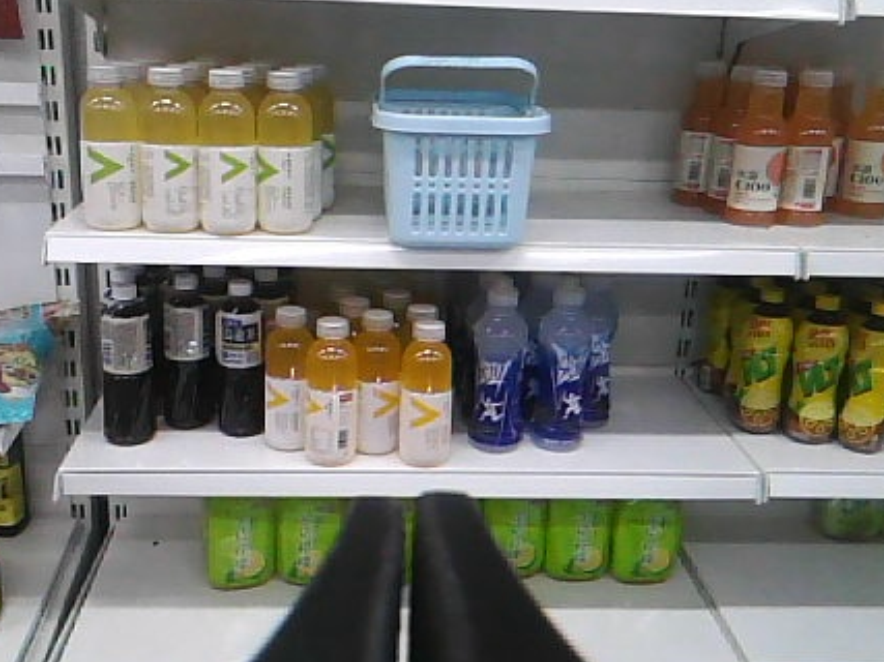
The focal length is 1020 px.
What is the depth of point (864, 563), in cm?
157.7
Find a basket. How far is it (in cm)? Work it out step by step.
Location: (460, 189)
Opposite edges: (381, 153), (535, 153)
Size in pixels = 535 − 381 = 154 px
Real size ≈ 16.9 cm
Distance from the camera = focal length × real size ÷ size in pixels = 1020 × 16.9 ÷ 154 = 111.9 cm
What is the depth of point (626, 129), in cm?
151.8
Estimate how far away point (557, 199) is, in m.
1.45
